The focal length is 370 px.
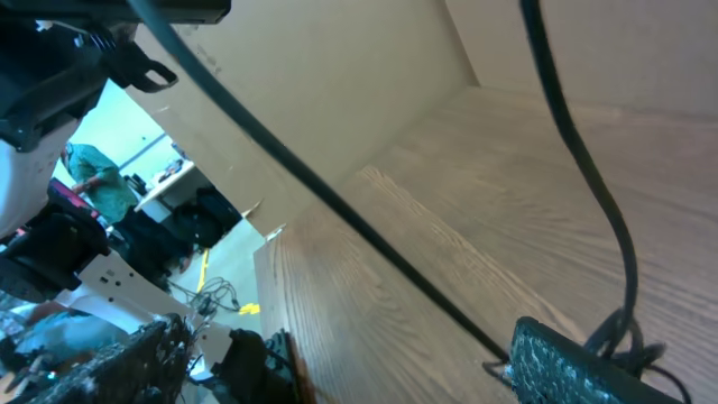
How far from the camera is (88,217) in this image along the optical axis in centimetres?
40.8

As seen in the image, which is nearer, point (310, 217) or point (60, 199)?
point (60, 199)

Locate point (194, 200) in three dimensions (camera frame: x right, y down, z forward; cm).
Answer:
(-151.6, 0.1, 341.8)

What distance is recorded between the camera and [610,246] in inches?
18.60

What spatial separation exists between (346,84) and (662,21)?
656 mm

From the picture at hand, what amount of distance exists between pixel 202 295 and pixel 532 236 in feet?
9.011

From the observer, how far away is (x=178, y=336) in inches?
3.29

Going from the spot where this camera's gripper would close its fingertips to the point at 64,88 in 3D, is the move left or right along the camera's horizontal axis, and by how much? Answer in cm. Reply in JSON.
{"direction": "left", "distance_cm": 17.6}

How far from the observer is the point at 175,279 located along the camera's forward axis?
10.876 ft

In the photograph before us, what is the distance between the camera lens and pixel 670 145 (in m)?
0.536

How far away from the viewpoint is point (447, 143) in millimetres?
900

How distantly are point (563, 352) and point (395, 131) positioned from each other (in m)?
1.019

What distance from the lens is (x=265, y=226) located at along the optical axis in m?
1.048

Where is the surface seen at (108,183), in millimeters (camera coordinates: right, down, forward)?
(-2070, -140, 3023)

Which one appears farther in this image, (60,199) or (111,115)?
(111,115)

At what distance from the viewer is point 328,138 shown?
101.1 cm

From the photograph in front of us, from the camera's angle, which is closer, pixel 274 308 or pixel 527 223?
pixel 527 223

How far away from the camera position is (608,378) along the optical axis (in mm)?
62

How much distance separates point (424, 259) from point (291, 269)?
359 mm

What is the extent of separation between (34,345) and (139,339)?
1.936m

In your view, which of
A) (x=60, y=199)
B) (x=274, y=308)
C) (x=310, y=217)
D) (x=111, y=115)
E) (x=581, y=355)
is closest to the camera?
(x=581, y=355)

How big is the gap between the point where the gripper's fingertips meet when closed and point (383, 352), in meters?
0.495

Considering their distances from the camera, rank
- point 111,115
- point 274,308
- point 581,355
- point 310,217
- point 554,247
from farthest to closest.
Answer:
1. point 111,115
2. point 310,217
3. point 274,308
4. point 554,247
5. point 581,355

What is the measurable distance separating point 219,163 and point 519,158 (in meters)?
0.722

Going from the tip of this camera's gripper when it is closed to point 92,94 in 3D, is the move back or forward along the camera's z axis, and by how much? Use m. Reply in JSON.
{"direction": "forward", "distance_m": 0.163}

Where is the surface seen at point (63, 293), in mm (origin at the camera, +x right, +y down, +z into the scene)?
(-302, 96, 372)

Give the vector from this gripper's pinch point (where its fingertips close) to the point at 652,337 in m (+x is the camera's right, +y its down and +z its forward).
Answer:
(0.309, 0.108, 0.281)
